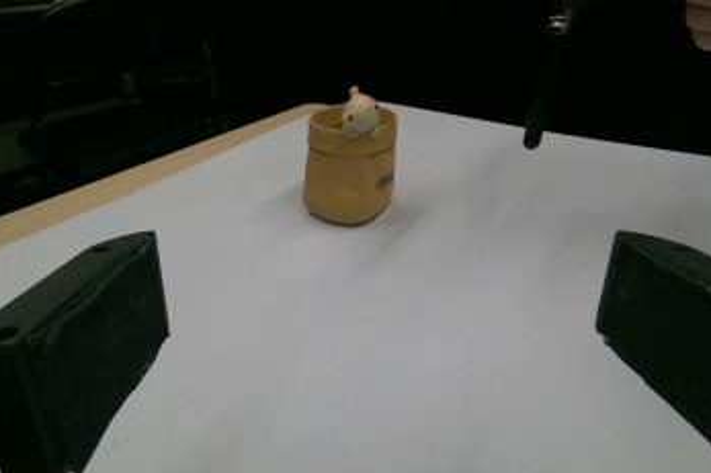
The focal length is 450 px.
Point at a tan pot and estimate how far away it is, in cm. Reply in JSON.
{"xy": [351, 162], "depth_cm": 33.8}
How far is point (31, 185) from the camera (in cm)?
173.8
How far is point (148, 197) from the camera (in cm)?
41.2
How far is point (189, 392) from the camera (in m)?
0.23
